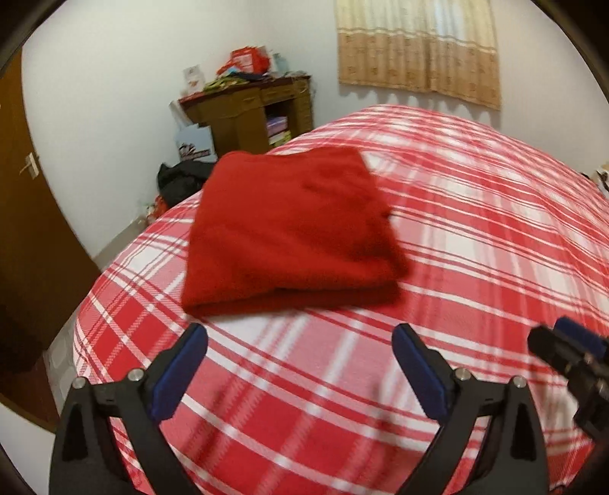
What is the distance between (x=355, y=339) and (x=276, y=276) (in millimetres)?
69

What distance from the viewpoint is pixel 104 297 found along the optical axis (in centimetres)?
19.1

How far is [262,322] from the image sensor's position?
163 mm

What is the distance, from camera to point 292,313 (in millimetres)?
166

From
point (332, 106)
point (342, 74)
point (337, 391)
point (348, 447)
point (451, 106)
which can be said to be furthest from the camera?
point (332, 106)

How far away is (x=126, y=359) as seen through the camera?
0.457ft

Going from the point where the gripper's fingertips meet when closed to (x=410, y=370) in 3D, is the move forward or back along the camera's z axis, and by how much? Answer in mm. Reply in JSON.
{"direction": "back", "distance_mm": 46}

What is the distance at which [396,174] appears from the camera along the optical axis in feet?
1.043

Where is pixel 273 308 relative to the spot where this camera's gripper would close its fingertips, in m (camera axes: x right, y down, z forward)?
(-0.018, 0.001, 0.040)

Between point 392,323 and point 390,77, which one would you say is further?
point 390,77

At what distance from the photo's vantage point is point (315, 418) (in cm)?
11.5

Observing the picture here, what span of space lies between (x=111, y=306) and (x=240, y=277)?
6.15 inches

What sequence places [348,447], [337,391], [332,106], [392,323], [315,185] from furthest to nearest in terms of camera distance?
[332,106]
[315,185]
[392,323]
[337,391]
[348,447]

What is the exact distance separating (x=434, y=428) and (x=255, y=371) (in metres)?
0.124

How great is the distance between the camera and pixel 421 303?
0.530 ft

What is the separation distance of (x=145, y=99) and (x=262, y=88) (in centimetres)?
87.1

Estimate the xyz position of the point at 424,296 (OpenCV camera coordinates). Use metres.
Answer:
(0.102, 0.030, 0.166)

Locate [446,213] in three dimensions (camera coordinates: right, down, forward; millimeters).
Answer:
(188, -59, 245)

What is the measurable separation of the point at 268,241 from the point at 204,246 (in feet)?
0.170

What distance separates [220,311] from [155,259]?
11.7 centimetres

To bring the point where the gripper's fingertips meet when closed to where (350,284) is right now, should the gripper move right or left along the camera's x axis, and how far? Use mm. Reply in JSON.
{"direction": "right", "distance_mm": 37}

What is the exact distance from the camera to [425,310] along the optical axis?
15.7cm

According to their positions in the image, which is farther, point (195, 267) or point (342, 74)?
point (342, 74)

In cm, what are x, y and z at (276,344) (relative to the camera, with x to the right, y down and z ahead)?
(-1.4, 5.7, 15.1)

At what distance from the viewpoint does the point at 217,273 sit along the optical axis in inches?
6.34

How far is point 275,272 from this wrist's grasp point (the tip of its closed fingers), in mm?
39
